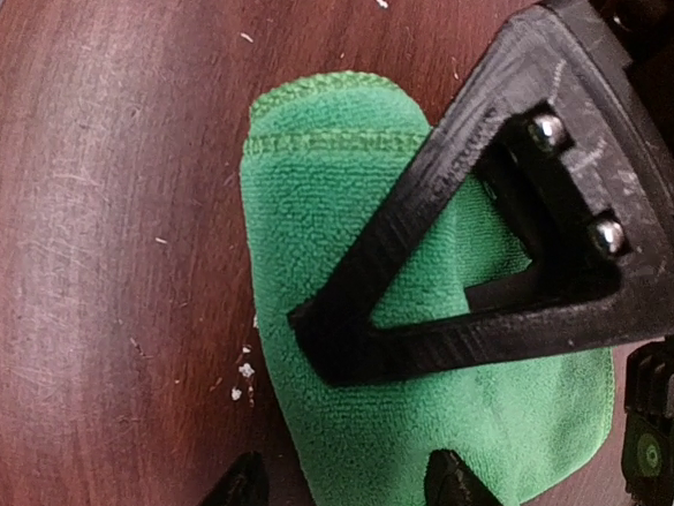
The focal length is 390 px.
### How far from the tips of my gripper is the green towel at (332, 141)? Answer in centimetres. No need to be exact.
8

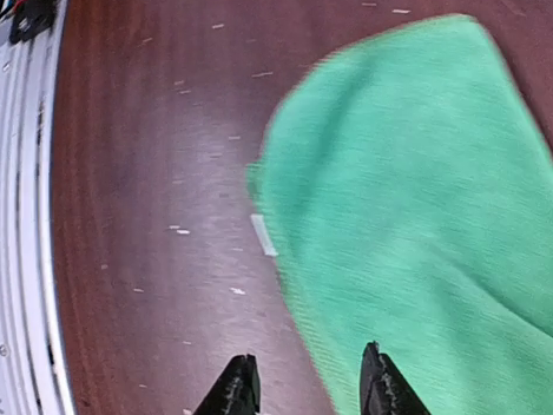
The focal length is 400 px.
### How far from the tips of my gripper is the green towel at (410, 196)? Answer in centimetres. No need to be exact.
12

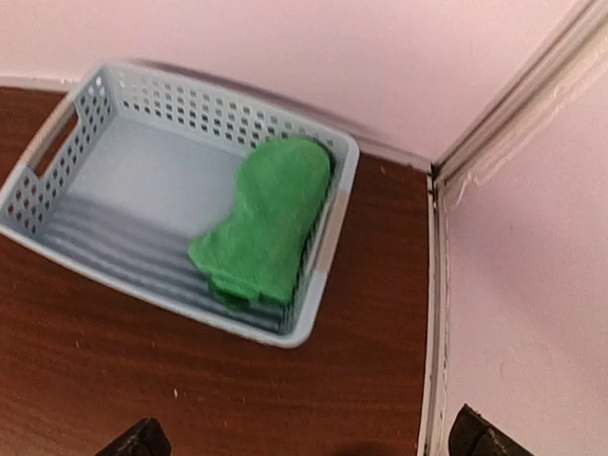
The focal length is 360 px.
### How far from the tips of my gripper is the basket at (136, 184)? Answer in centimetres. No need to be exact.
34

